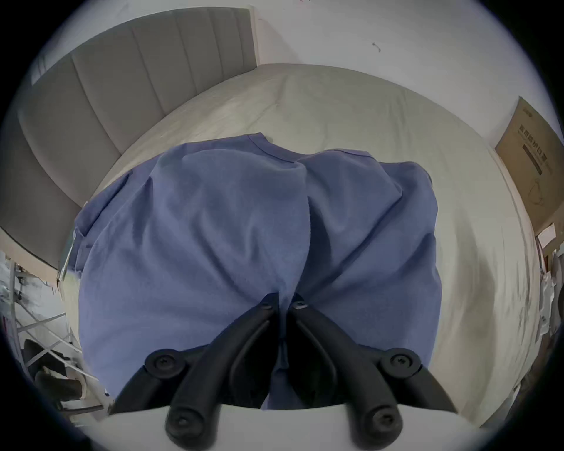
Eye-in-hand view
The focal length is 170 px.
what is the distance from camera to the surface at <336, 109> minus the distance to the surface at <209, 250>
Round it. Reply in plain English.
My estimate is 5 inches.
what is the distance from camera to the surface at <396, 133> minus the distance to the surface at <257, 258>
Round it. Reply in plain English.
My estimate is 3 inches.
what is the distance from camera to the surface at <209, 176> minus the distance to the surface at <179, 343>
Round it. Reply in plain English.
My estimate is 2 inches.
i need the depth for the surface at <366, 279>
Round it. Reply in plain English.
5 inches or so.
